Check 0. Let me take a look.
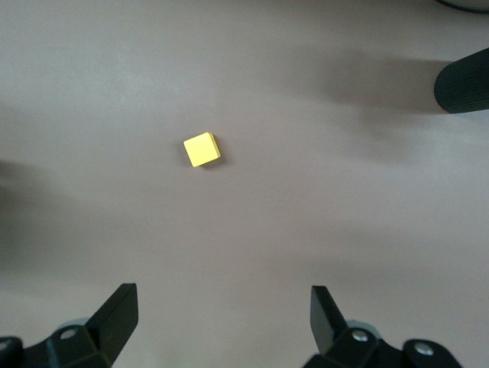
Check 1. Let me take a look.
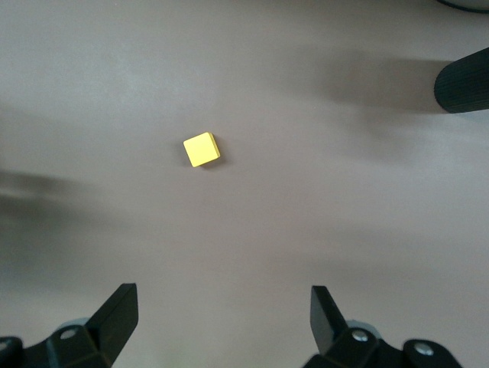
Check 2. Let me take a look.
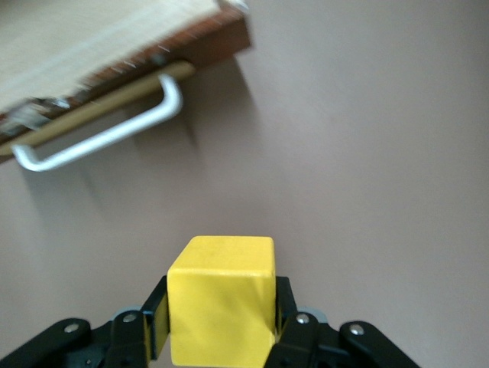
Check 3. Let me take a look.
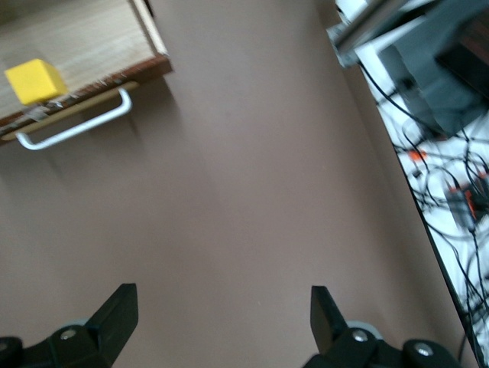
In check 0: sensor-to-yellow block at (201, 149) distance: 20.8 inches
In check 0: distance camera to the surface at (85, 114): 22.6 inches
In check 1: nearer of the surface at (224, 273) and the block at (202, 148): the block at (202, 148)
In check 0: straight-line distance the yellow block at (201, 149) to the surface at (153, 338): 17.0 inches
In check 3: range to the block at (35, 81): 15.7 inches
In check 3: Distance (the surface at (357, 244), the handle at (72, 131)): 22.9 inches
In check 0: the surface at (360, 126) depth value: 22.2 inches
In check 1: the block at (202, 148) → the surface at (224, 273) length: 10.4 inches
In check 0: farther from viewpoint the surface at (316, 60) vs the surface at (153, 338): the surface at (153, 338)
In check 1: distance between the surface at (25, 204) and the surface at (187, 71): 16.9 inches
